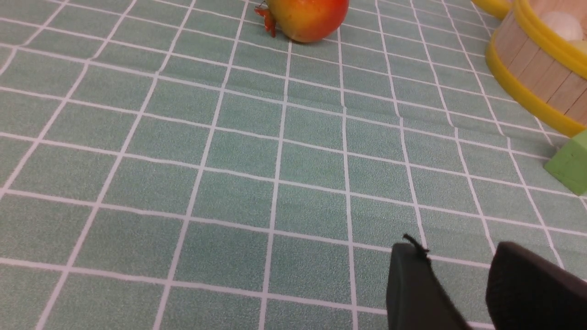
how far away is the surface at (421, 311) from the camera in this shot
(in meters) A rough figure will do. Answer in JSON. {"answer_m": 0.08}
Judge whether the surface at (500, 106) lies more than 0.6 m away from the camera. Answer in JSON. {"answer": false}
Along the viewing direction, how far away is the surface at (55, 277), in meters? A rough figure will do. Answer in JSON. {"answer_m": 0.20}
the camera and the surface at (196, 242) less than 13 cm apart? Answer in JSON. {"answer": false}
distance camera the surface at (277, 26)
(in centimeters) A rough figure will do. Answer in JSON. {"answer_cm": 40}
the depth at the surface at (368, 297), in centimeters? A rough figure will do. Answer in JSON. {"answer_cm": 23}
